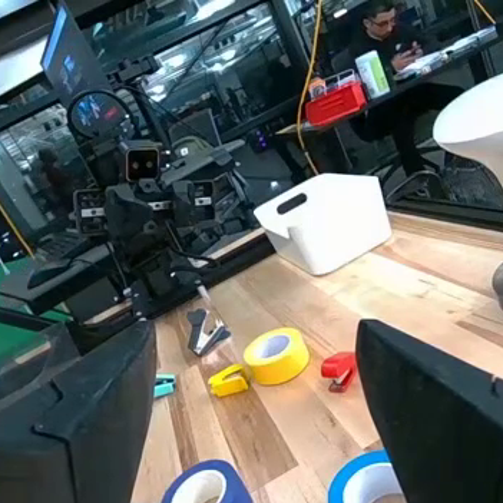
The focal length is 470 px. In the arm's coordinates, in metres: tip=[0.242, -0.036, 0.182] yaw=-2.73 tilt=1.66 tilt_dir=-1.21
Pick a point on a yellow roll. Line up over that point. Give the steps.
Yellow roll: at (275, 357)
Spot straight below the gripper: below the picture
Error right in the picture: about -0.031 m
Error up in the picture: about 0.296 m
Picture right, in the arm's axes = (cos(yaw), sin(yaw)) = (cos(-2.73), sin(-2.73)) = (-0.916, -0.400)
Picture up, in the arm's axes = (-sin(yaw), cos(yaw)) = (0.400, -0.916)
Move = error right * picture right + error up * picture up = -0.031 * (-0.916, -0.400) + 0.296 * (0.400, -0.916) = (0.147, -0.259) m
Goal = tip + move = (0.242, -0.036) + (0.147, -0.259) = (0.389, -0.295) m
Length of the move = sqrt(0.147^2 + (-0.259)^2) = 0.298 m
Lined up already (within 0.02 m)? 0.298 >= 0.02, so no
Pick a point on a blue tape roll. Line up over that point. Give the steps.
Blue tape roll: at (208, 480)
Spot straight below the gripper: below the picture
Error right in the picture: about -0.102 m
Error up in the picture: about 0.178 m
Picture right, in the arm's axes = (cos(yaw), sin(yaw)) = (cos(-2.73), sin(-2.73)) = (-0.916, -0.400)
Picture up, in the arm's axes = (-sin(yaw), cos(yaw)) = (0.400, -0.916)
Move = error right * picture right + error up * picture up = -0.102 * (-0.916, -0.400) + 0.178 * (0.400, -0.916) = (0.165, -0.122) m
Goal = tip + move = (0.242, -0.036) + (0.165, -0.122) = (0.407, -0.158) m
Length of the move = sqrt(0.165^2 + (-0.122)^2) = 0.205 m
Lined up already (within 0.02 m)? 0.205 >= 0.02, so no
